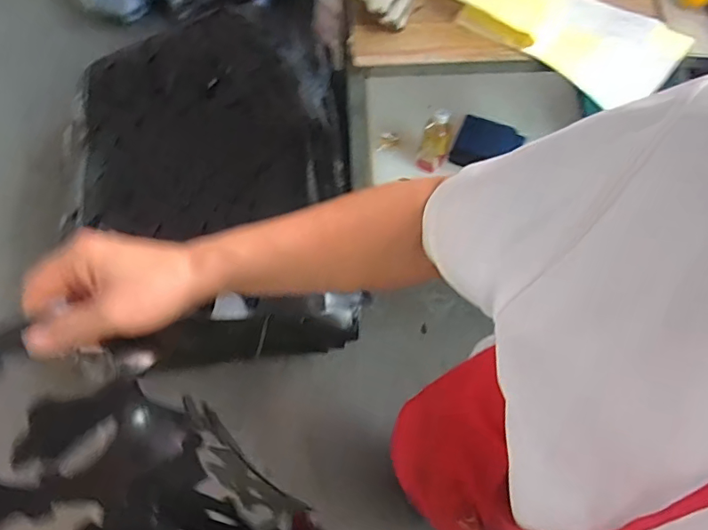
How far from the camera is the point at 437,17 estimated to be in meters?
0.931

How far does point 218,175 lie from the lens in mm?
1102

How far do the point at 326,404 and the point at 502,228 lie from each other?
42.48 inches

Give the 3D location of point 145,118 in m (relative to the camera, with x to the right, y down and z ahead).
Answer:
(-0.544, -0.381, 1.297)

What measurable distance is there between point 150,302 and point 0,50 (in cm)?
201.0

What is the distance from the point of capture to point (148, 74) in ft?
3.963

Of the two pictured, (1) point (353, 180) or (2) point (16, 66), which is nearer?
(1) point (353, 180)

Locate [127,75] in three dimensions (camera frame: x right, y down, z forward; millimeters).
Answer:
(-549, -461, 1207)

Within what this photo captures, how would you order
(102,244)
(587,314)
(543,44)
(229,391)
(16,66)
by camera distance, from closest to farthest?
(587,314) → (102,244) → (543,44) → (229,391) → (16,66)

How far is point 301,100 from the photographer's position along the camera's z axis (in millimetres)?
1282

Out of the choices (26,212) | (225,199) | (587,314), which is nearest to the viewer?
(587,314)

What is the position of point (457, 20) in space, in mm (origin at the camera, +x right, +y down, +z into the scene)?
(190, -450, 913)

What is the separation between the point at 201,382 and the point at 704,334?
113.6 centimetres

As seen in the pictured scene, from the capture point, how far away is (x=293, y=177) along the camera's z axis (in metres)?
1.162

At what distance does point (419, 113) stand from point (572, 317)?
1263 millimetres

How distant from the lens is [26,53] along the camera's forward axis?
5.899 ft

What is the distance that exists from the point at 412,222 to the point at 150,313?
0.198m

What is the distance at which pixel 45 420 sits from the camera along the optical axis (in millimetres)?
303

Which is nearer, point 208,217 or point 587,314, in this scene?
point 587,314

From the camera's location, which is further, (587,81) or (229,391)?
(229,391)

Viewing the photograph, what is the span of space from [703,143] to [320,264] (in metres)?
0.245

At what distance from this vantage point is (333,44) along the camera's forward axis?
1607 mm

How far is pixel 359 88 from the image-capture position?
0.937 metres
